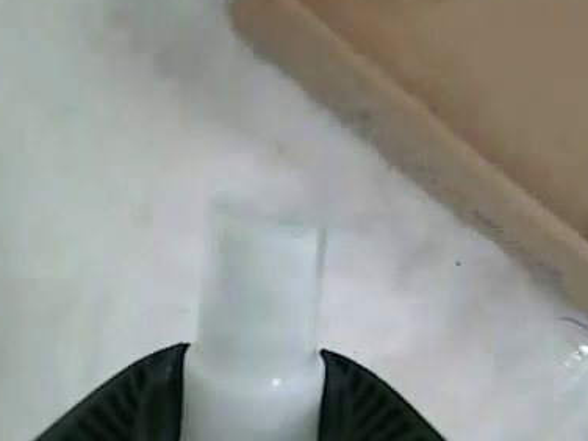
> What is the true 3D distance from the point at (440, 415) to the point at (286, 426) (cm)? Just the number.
11.5
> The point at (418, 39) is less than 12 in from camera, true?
yep
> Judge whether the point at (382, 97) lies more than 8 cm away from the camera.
yep
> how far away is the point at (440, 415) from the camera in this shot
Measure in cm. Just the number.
22.0
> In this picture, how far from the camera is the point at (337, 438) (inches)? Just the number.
4.6
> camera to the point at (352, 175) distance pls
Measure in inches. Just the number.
8.6
